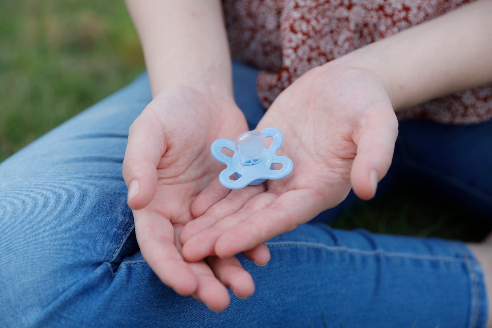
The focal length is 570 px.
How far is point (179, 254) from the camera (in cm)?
31.1
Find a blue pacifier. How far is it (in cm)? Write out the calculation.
Location: (251, 159)
Edges: (217, 160), (289, 158)
Apparent size = sqrt((289 - 217)^2 + (160 - 158)^2) = 72 px
Physical size: about 4.8 cm
Distance from the camera = focal length * physical size / apparent size = 570 * 4.8 / 72 = 38.0 cm
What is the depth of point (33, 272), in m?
0.331
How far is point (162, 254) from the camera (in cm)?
30.7
